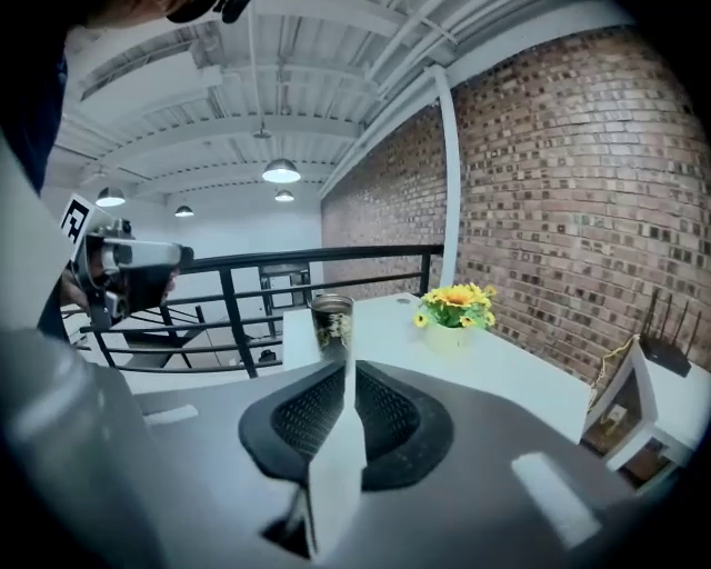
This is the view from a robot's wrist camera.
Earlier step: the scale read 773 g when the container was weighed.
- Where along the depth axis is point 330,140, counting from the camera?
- 2.55 meters.
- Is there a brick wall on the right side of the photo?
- Yes, a brick wall runs along the right side.
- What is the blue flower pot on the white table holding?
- The pot is pale yellow-green, not blue; it holds yellow flowers.
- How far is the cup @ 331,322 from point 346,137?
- 2.87 meters.
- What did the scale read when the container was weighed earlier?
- The scale read 773 g.
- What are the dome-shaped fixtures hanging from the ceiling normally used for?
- They are normally used to light up the room.
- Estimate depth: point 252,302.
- 4.76 meters.
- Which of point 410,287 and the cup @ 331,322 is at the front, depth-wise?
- The cup @ 331,322.
